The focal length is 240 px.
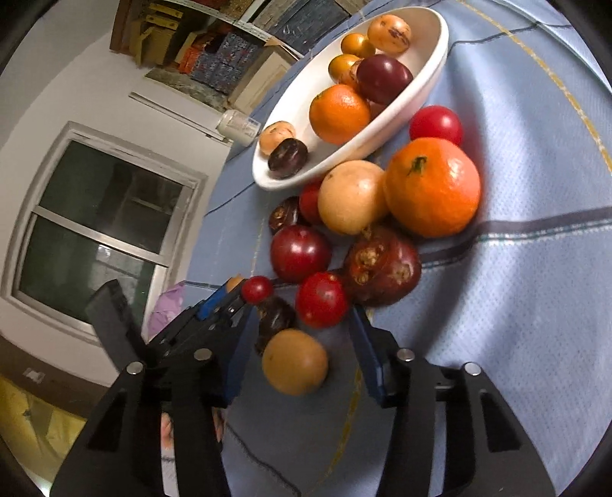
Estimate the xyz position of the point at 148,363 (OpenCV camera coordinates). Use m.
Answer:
(-0.124, 0.090, 0.144)

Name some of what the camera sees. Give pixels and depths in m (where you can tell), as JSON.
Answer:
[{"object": "yellow-tan round fruit", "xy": [295, 361], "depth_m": 0.119}, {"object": "orange", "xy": [432, 187], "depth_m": 0.077}, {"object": "window", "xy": [100, 229]}]

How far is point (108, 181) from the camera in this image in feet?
3.436

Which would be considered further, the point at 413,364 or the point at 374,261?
the point at 374,261

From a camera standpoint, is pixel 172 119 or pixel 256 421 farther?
pixel 172 119

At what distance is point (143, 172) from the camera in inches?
46.89

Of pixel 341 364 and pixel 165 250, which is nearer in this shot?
pixel 341 364

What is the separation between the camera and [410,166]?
0.082 metres

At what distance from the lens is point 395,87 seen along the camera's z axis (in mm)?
114

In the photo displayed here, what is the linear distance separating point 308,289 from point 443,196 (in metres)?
0.083

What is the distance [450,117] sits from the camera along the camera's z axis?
0.089 metres

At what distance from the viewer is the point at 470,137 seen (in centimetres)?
9.1

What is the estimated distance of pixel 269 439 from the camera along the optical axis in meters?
0.144

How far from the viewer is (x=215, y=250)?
40.0 cm

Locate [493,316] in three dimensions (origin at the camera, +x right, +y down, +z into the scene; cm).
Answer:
(7.4, 2.5, 6.7)

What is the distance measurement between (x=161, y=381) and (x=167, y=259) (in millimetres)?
1400

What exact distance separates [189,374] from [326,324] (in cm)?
7.7

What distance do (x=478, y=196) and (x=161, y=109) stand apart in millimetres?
1747
